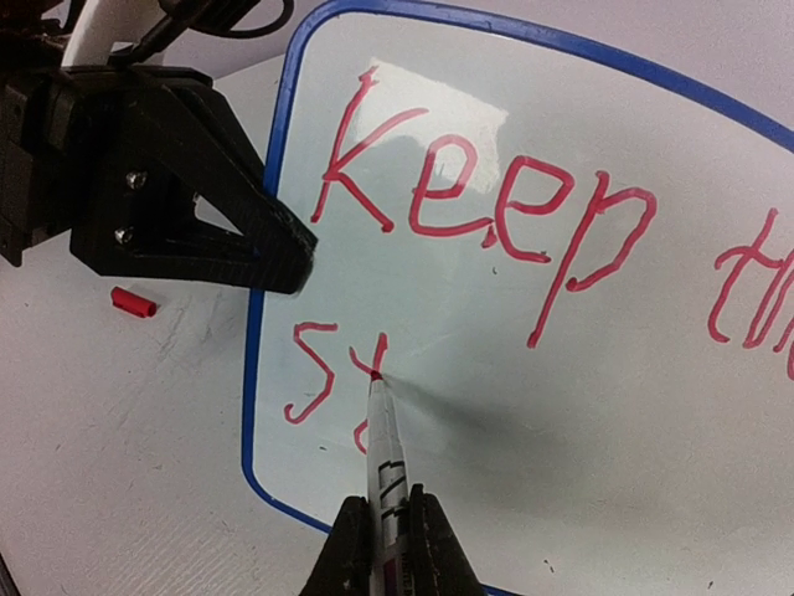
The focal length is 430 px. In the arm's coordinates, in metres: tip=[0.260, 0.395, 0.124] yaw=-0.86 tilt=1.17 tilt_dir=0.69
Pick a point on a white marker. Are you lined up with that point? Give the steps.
White marker: at (385, 453)
Going straight down, the gripper lands at: (396, 515)
Offset right in the picture: about -0.003 m
Offset up in the picture: about 0.016 m
Picture right, in the arm's axes = (cos(yaw), sin(yaw)) = (cos(-0.86), sin(-0.86)) = (0.652, -0.758)
Picture up, in the arm's axes = (-sin(yaw), cos(yaw)) = (0.758, 0.652)
Move = offset right * picture right + offset up * picture up = -0.003 * (0.652, -0.758) + 0.016 * (0.758, 0.652) = (0.010, 0.013) m
New position = tip + move = (0.260, 0.395) + (0.010, 0.013) = (0.270, 0.408) m
Length of the move = sqrt(0.010^2 + 0.013^2) = 0.016 m
Lined up (within 0.02 m)? 0.016 < 0.02, so yes
